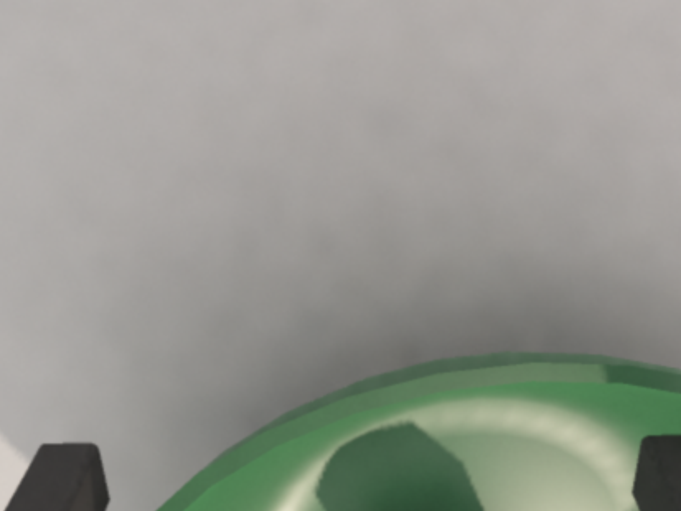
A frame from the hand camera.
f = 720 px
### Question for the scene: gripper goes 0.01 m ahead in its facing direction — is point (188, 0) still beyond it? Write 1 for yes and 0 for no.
1

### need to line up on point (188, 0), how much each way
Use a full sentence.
For a straight-on approach to point (188, 0), shift the end effector 0.027 m to the left and 0.067 m up.

